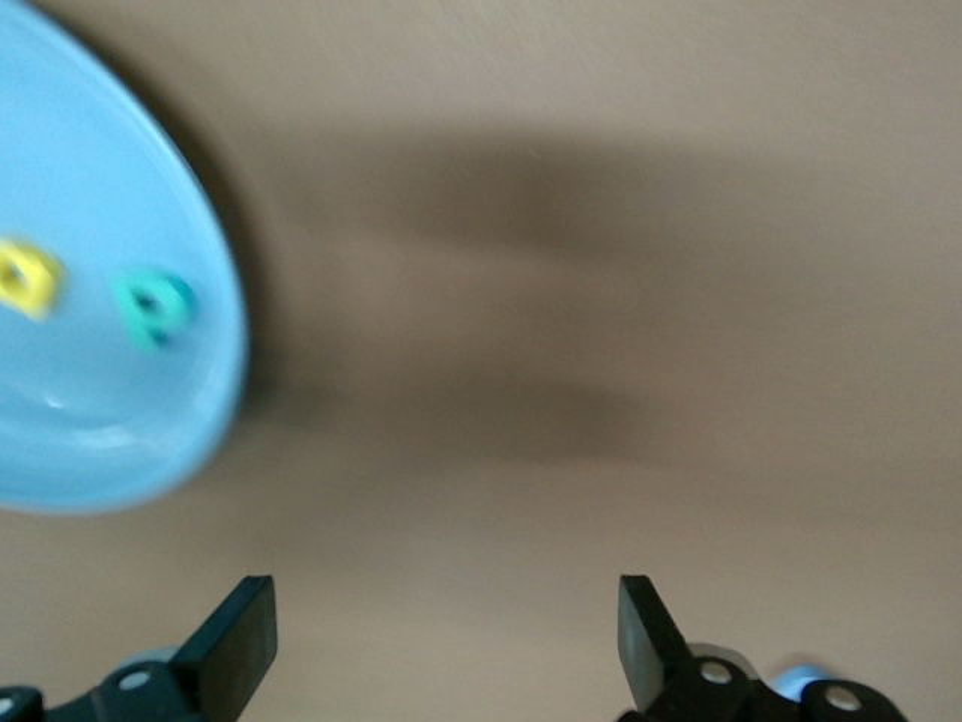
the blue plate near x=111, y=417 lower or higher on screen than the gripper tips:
higher
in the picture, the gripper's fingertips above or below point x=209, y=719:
above
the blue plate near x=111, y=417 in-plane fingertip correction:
left 14.6 centimetres; up 3.5 centimetres
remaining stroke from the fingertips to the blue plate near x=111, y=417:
8.0 centimetres
